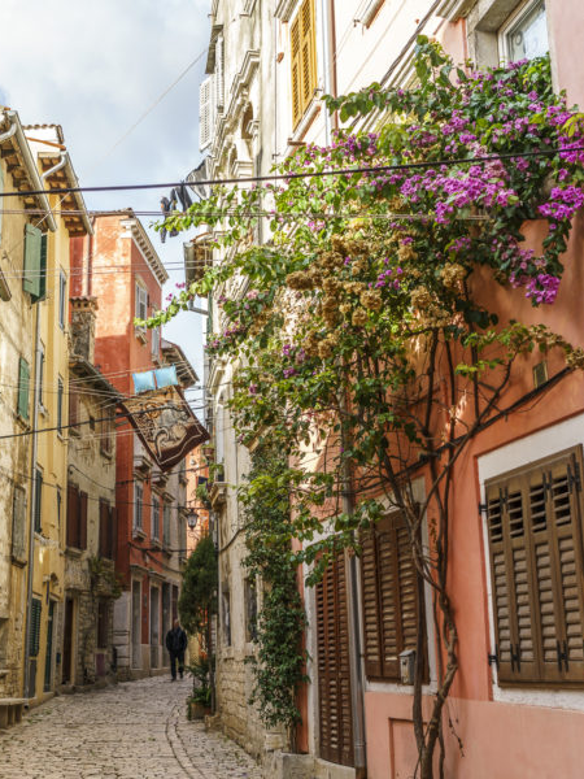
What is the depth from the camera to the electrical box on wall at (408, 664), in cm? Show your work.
Edges: (407, 648), (407, 685)
Real size across the line of sight ≈ 27.6 cm
Apparent size = 685 - 648 = 37 px
Focal length ≈ 1070 px
Distance = focal length × real size / apparent size = 1070 × 27.6 / 37 = 798.2 cm
